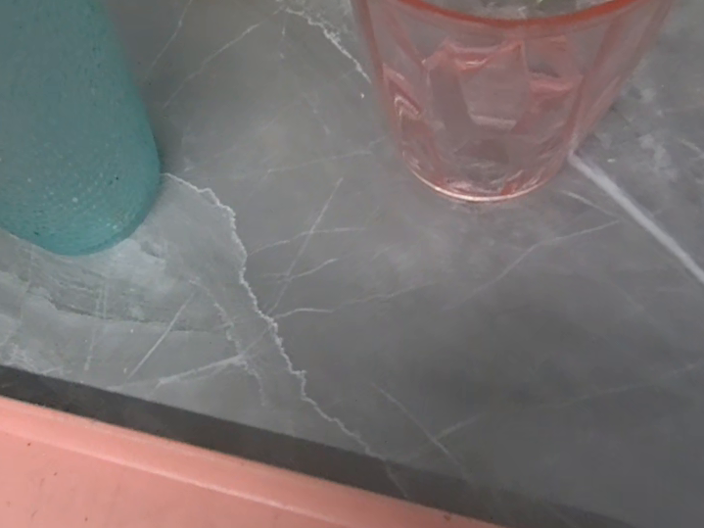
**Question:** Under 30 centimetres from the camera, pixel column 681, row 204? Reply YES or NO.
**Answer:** YES.

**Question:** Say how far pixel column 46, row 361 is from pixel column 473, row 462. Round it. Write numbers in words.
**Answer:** Fourteen centimetres.

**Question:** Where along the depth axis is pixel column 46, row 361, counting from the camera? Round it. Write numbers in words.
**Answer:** Twenty-two centimetres.

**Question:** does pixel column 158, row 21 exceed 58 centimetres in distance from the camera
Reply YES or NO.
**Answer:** NO.

